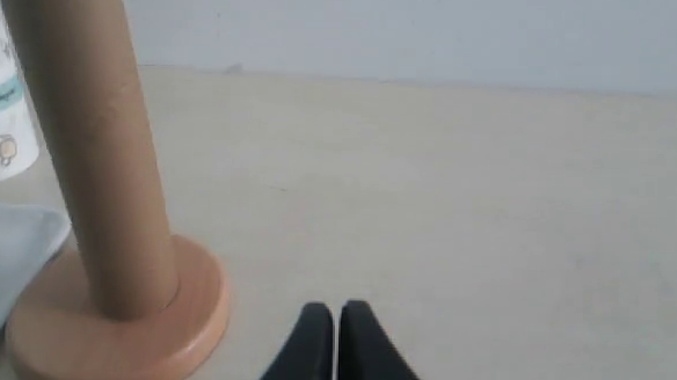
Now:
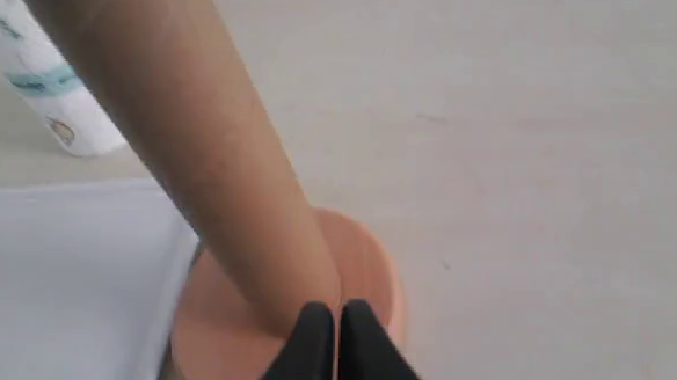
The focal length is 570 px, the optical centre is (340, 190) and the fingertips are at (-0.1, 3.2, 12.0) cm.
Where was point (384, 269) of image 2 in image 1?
[217, 288]
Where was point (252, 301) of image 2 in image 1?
[95, 281]
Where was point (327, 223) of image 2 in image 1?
[179, 243]
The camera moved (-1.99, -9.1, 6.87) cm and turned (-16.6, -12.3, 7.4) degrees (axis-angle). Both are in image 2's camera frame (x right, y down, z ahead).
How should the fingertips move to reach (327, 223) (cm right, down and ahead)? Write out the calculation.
In image 1: (179, 243)
Lens distortion: small
Corrected for the turn = (179, 243) rotated by (16.6, 12.3, -7.4) degrees = (302, 89)
Shift in y = 89 - 223 = -134 px
Pixels from centre = 89 - 190 = -101 px
Depth = (focal length * move down - pixels from centre * move ahead) / shift = (570 * (-9.1) - (-101) * 6.87) / (-134) = (-5187 - (-693.87)) / (-134) = -4493.13 / (-134) = 33.5 cm
Right of the camera = (x - centre x) * depth / focal length = (327 - 340) * 33.5 / 570 = -0.8 cm
Down from the camera = (y - centre y) * depth / focal length = (223 - 190) * 33.5 / 570 = 1.9 cm
From the fingertips = (right, down, depth) - fingertips = (-0.8, 1.9, 33.5) - (-0.1, 3.2, 12.0) = (-0.7, -1.3, 21.5) cm
If I closed now, would that point be between the fingertips? no
